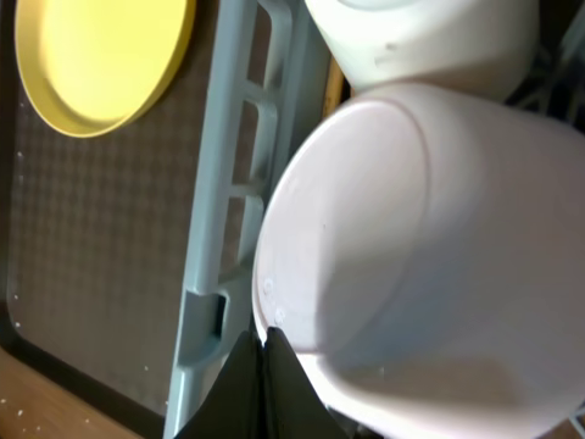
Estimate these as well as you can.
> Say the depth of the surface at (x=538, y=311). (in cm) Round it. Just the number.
10
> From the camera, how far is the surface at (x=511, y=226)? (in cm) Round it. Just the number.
10
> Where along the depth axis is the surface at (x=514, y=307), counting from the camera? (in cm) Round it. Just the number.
10
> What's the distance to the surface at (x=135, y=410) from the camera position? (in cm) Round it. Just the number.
30
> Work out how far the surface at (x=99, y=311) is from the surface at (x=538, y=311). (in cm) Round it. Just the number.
30
